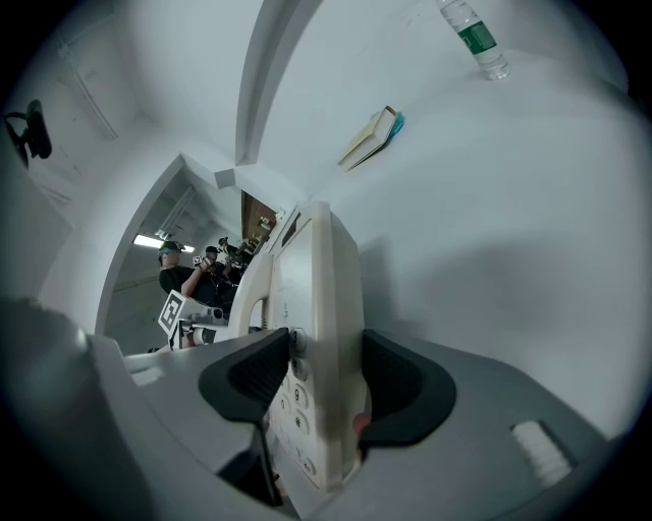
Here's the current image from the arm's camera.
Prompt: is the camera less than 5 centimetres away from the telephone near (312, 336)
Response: no

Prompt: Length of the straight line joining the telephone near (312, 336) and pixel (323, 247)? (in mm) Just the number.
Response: 54

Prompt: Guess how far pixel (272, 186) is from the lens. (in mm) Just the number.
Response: 1489

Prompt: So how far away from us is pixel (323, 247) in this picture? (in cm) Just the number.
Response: 9.8

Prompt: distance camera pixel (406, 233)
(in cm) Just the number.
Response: 17.9

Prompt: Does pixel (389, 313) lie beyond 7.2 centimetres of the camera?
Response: yes

